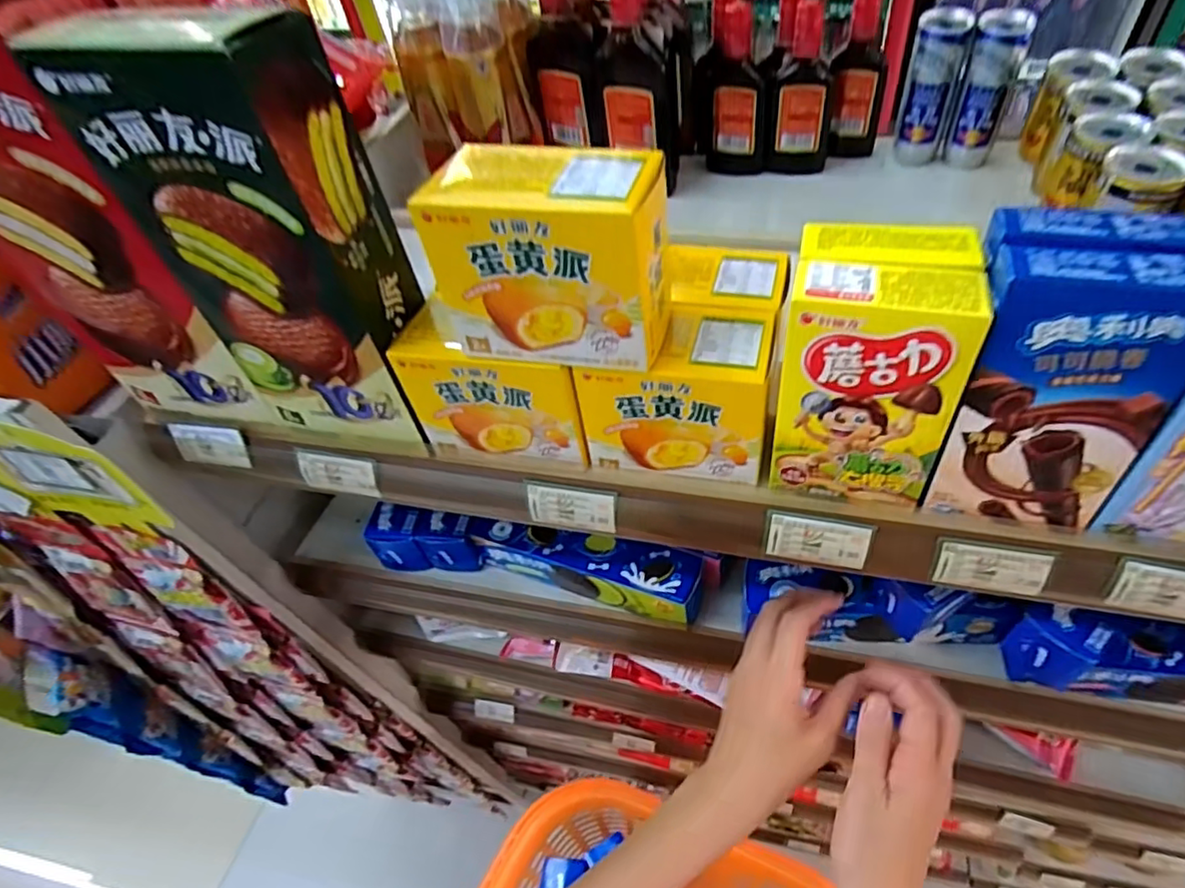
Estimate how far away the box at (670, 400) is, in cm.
37.4
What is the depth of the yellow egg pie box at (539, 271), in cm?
32.1
